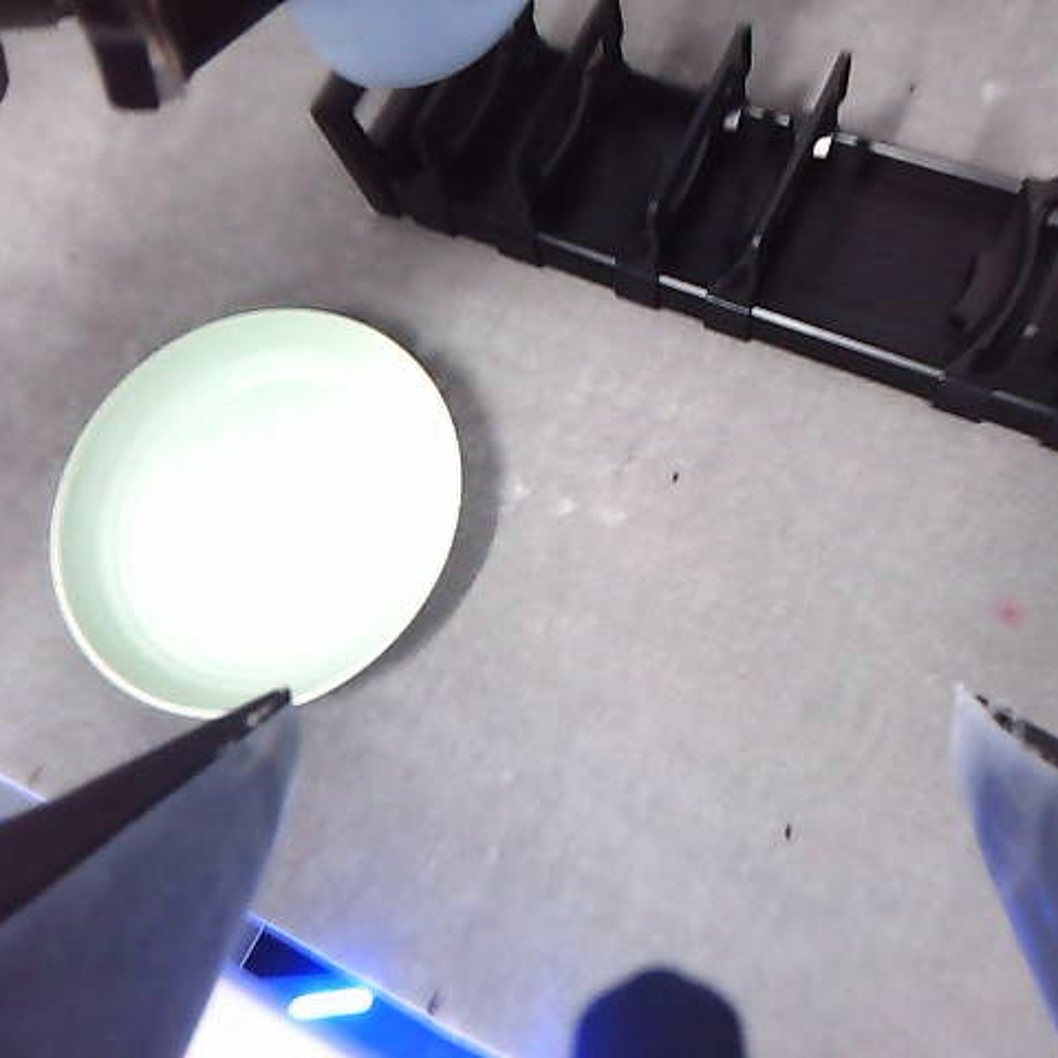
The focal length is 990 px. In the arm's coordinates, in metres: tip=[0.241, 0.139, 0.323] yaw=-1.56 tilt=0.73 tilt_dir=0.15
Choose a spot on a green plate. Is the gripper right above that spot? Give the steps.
Green plate: at (256, 508)
Going straight down, the gripper lands at: (726, 837)
Gap right in the image ≈ -0.227 m
Gap up in the image ≈ 0.154 m
Image right, in the arm's axes = (cos(yaw), sin(yaw)) = (cos(-1.56), sin(-1.56)) = (0.011, -1.000)
Image up, in the arm's axes = (-sin(yaw), cos(yaw)) = (1.000, 0.011)
Move = gap right × image right + gap up × image up = -0.227 × (0.011, -1.000) + 0.154 × (1.000, 0.011) = (0.152, 0.229) m
Goal = tip + move = (0.241, 0.139) + (0.152, 0.229) = (0.393, 0.368) m
Length of the move = √(0.152² + 0.229²) = 0.275 m
Lined up (within 0.02 m)? 0.275 ≥ 0.02, so no
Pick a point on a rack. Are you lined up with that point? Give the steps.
Rack: at (805, 210)
Going straight down, the gripper lands at: (726, 837)
Gap right in the image ≈ 0.047 m
Gap up in the image ≈ 0.297 m
Image right, in the arm's axes = (cos(yaw), sin(yaw)) = (cos(-1.56), sin(-1.56)) = (0.011, -1.000)
Image up, in the arm's axes = (-sin(yaw), cos(yaw)) = (1.000, 0.011)
Move = gap right × image right + gap up × image up = 0.047 × (0.011, -1.000) + 0.297 × (1.000, 0.011) = (0.298, -0.044) m
Goal = tip + move = (0.241, 0.139) + (0.298, -0.044) = (0.539, 0.095) m
Length of the move = √(0.298² + (-0.044)²) = 0.301 m
Lined up (within 0.02 m)? 0.301 ≥ 0.02, so no
